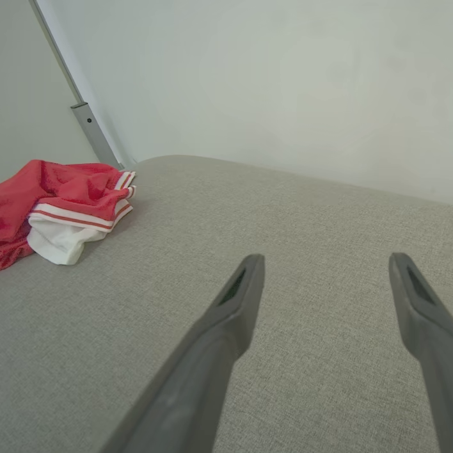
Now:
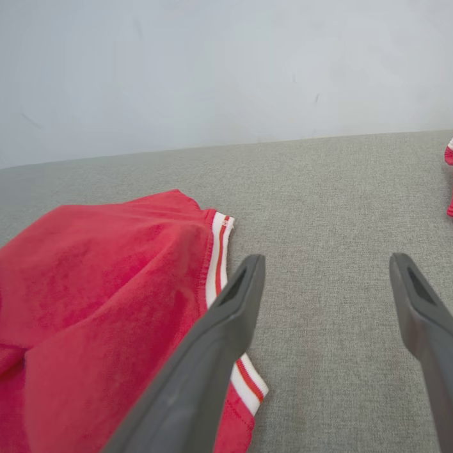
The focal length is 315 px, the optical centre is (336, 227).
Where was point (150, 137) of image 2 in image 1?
[325, 156]
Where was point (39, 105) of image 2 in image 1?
[240, 102]
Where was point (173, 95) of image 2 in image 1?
[365, 124]
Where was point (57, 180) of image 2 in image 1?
[254, 192]
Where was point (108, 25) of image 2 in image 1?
[330, 47]
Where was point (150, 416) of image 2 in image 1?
on the gripper
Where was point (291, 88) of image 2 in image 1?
out of view
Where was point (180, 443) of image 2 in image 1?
on the gripper
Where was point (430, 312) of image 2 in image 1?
on the gripper
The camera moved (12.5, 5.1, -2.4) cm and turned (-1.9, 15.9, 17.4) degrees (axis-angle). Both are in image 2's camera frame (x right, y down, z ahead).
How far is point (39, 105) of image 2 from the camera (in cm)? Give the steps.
In image 1: (240, 102)
Lens distortion: too large to triangulate
Depth by eye: about 55.0 cm
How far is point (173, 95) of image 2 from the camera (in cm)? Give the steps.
In image 1: (365, 124)
Lens distortion: small
Without the rotation = (365, 124) rotated by (1.9, -15.9, -17.4) degrees = (243, 119)
Parallax in x = 243 - 173 = 70 px
Pixels from centre = 243 - 336 = -93 px
Depth = (focal length * move right - pixels from centre * move ahead) / parallax = (315 * 12.5 - (-93) * (-2.4)) / 70 = (3937.5 - 223.2) / 70 = 3714.3 / 70 = 53.1 cm
